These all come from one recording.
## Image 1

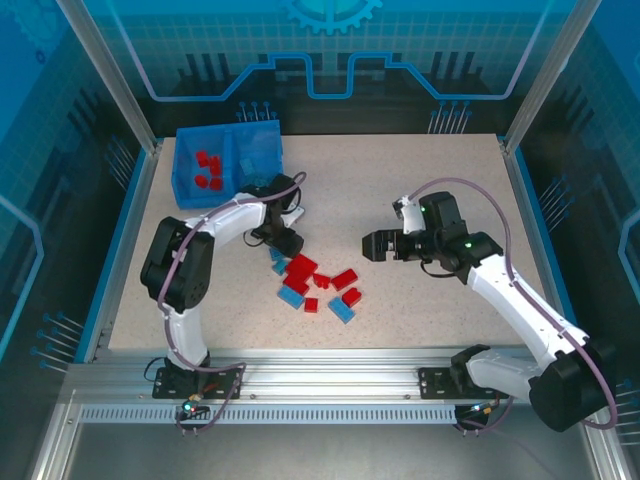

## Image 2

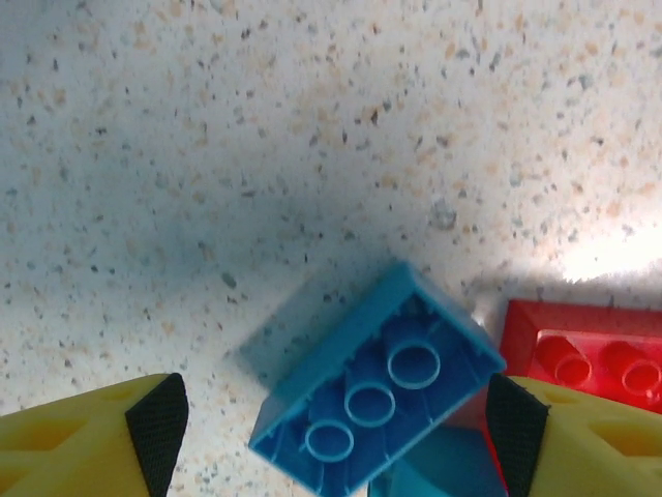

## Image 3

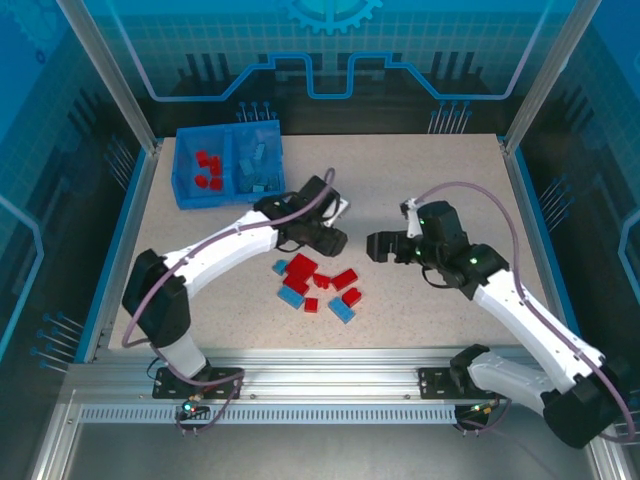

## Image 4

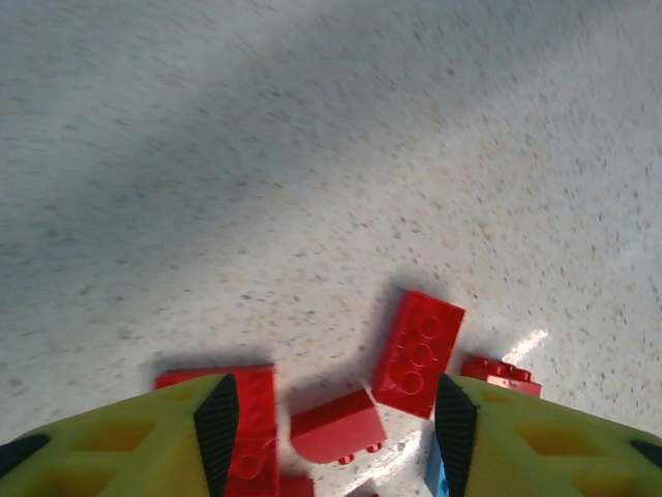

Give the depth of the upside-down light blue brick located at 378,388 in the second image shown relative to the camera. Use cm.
10.5 centimeters
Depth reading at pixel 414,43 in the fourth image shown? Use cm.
25.4 centimeters
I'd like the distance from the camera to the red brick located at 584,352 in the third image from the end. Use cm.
9.9 centimeters
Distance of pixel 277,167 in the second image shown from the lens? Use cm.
10.9 centimeters
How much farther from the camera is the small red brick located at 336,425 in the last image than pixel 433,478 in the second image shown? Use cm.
9.6 centimeters
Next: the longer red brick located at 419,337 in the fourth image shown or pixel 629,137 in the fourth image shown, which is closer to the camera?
the longer red brick located at 419,337 in the fourth image shown
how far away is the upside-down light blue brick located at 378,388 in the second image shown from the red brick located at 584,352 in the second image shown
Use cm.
5.2 centimeters
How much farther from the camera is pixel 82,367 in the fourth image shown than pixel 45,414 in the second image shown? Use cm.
15.7 centimeters
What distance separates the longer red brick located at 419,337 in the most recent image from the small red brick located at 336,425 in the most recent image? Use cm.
6.3 centimeters
